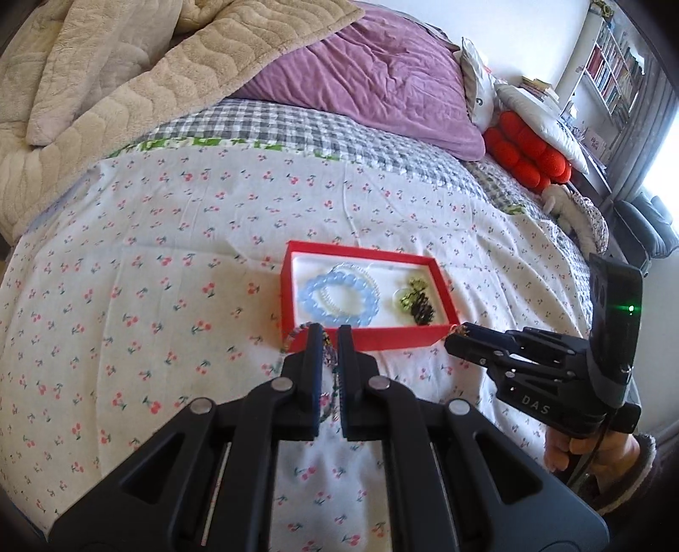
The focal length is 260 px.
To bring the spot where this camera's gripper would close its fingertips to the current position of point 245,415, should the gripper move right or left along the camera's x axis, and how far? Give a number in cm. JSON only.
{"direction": "left", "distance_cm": 2.3}

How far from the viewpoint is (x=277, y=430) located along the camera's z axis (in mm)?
64

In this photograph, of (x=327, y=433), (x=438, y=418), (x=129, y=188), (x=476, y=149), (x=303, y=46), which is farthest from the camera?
(x=476, y=149)

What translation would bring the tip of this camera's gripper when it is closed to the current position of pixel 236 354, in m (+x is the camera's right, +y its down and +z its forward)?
(-0.081, 0.042, 0.083)

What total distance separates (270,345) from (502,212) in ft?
1.919

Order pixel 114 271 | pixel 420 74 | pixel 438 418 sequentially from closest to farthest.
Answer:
pixel 438 418 < pixel 114 271 < pixel 420 74

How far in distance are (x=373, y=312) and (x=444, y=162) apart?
0.500 meters

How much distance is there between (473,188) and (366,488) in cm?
62.9

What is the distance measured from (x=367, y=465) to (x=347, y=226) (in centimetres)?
29.3

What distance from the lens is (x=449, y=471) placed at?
4.9cm

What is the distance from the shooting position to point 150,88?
1.080 ft

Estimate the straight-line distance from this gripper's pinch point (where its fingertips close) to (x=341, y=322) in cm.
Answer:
9.7

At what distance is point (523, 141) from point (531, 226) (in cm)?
46.6

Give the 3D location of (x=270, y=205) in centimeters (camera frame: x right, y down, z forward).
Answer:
(-7.7, -8.2, 33.5)

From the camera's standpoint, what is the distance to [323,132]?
17.12 inches

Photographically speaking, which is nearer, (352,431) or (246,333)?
(352,431)

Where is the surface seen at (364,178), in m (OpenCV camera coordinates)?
(0.060, -0.147, 0.408)

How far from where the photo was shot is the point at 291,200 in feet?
1.186

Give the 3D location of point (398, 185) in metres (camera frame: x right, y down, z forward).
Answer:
(0.124, -0.144, 0.432)

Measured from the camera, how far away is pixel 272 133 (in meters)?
0.389

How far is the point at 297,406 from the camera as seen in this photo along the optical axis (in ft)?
0.233

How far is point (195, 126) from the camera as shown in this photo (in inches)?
13.95

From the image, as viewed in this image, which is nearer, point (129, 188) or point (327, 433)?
point (327, 433)

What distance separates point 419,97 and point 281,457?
819mm

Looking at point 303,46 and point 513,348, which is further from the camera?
point 303,46

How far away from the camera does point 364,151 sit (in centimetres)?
44.9

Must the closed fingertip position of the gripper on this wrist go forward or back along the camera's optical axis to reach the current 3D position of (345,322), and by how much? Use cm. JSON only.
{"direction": "forward", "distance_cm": 9.6}
